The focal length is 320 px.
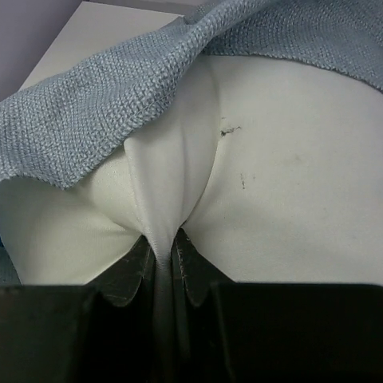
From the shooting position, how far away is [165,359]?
9.0 centimetres

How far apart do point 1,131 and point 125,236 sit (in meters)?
0.076

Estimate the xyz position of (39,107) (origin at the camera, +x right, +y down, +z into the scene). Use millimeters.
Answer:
(-71, -40, 139)

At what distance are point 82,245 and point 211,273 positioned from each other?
0.272ft

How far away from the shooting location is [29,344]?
1.07 inches

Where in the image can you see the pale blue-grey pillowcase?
[96, 96]

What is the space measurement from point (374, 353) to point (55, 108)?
147mm

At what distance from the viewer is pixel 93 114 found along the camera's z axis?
0.132 metres

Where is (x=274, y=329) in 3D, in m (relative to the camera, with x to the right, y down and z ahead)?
(0.008, 0.013, 0.029)

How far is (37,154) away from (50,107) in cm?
2.4

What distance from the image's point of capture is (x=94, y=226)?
0.477ft

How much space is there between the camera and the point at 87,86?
14.4 centimetres

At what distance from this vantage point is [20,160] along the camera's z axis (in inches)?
5.16

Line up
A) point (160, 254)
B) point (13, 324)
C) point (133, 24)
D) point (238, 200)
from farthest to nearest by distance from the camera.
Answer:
point (133, 24) → point (238, 200) → point (160, 254) → point (13, 324)

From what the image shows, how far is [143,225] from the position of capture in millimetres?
114

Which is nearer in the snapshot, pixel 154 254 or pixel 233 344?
pixel 233 344

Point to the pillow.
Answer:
[294,183]

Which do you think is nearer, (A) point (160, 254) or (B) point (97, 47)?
(A) point (160, 254)

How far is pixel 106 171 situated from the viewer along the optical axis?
0.432 ft
